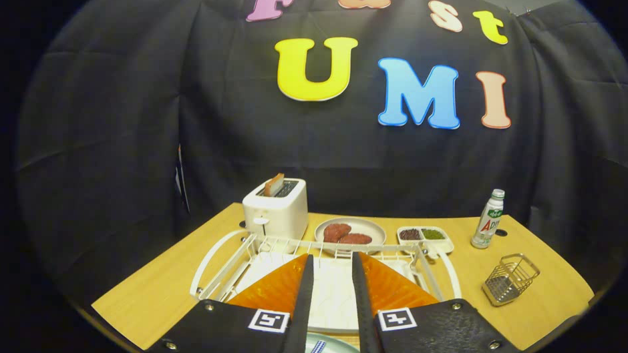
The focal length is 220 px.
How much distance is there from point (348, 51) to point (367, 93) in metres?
0.218

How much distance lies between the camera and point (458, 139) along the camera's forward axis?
29.77 inches

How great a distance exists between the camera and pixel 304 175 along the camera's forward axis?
0.833 m

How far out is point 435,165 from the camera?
788 millimetres

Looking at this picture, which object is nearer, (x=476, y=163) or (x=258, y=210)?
(x=258, y=210)

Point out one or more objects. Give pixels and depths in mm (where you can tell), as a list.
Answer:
- white toaster [275,209]: 473 mm
- tabletop [170,288]
- small metal wire basket [510,280]
- white wire dish rack [276,269]
- small bottle [488,219]: 447 mm

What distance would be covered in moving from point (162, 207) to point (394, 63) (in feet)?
3.929

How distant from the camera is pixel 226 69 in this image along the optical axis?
0.766m

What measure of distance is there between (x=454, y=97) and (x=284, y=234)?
2.859 ft

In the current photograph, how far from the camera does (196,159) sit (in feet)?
2.819

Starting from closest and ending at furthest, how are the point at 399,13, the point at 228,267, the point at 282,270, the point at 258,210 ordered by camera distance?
the point at 282,270 → the point at 228,267 → the point at 258,210 → the point at 399,13

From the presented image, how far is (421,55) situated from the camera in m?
0.694

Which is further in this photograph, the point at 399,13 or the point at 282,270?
the point at 399,13

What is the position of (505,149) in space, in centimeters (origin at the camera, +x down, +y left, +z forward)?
(-13.6, -87.7, 71.7)

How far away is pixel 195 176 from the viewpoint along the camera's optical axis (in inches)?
35.05

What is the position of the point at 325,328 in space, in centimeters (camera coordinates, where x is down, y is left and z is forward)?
(27.4, -1.0, 26.2)

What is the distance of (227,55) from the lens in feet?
2.468

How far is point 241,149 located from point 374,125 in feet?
1.726
